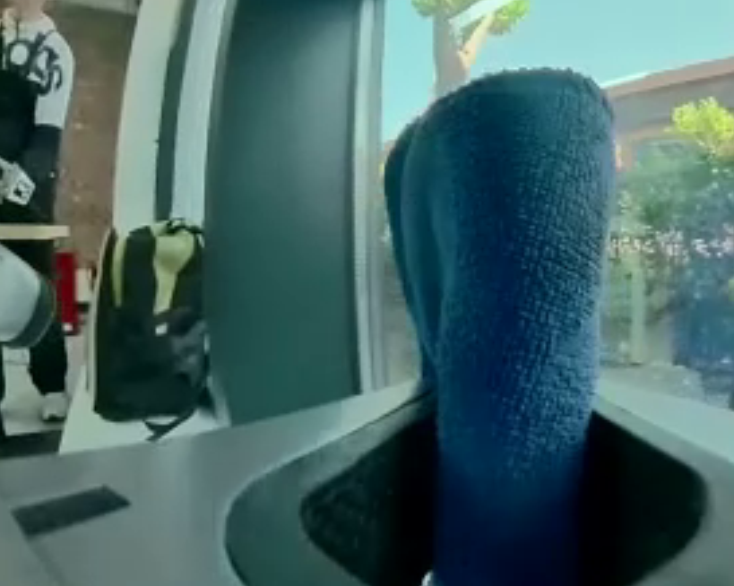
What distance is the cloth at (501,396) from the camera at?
It's about 74 mm away.
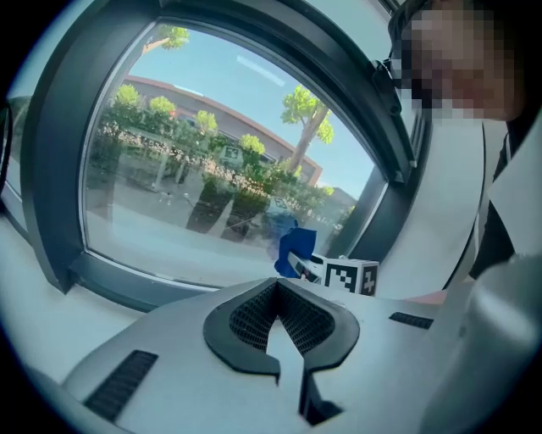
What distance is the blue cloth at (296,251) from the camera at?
It's about 297 mm away.
